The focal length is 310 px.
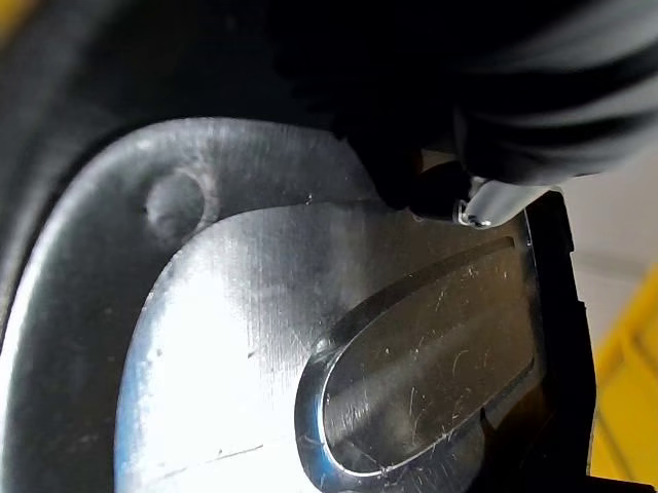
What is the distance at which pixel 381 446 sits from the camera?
0.370ft

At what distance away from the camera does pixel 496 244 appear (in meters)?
0.166

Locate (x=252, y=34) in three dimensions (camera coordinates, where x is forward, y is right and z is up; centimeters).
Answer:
(7.0, -1.9, 5.0)

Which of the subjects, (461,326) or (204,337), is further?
(461,326)

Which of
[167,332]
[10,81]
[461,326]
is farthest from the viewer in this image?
[461,326]

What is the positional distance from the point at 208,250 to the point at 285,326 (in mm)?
30

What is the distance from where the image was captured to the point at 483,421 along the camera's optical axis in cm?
15.3

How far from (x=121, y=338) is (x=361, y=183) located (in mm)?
81

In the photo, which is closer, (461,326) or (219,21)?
(219,21)

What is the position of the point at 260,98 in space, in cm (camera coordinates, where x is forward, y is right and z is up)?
(8.0, -2.0, 4.1)

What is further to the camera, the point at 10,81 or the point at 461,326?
the point at 461,326

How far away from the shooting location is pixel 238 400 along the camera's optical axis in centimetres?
8.0

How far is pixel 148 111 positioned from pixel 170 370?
0.058 m

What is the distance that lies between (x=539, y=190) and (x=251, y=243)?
0.263 ft

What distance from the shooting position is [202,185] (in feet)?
0.248

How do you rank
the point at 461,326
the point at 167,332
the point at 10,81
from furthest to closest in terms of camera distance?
the point at 461,326 > the point at 167,332 > the point at 10,81

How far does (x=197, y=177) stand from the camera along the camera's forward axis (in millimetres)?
75

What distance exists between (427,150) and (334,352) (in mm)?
77

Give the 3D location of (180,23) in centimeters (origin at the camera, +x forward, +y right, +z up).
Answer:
(6.3, -3.2, 4.7)

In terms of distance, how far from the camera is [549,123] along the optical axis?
0.061m

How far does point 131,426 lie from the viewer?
0.221 feet

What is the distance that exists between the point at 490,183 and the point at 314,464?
0.322 ft

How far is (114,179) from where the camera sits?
0.066 m
